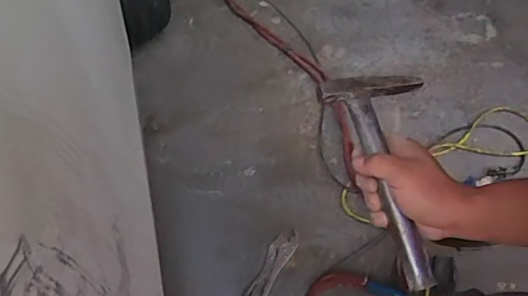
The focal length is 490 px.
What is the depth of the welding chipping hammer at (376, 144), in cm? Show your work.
Edges: (398, 76), (411, 291)
True size across the line of sight ≈ 21.8 cm
Apparent size = sqrt((411 - 398)^2 + (291 - 76)^2) = 215 px
Depth = focal length * true size / apparent size = 490 * 21.8 / 215 = 49.7 cm
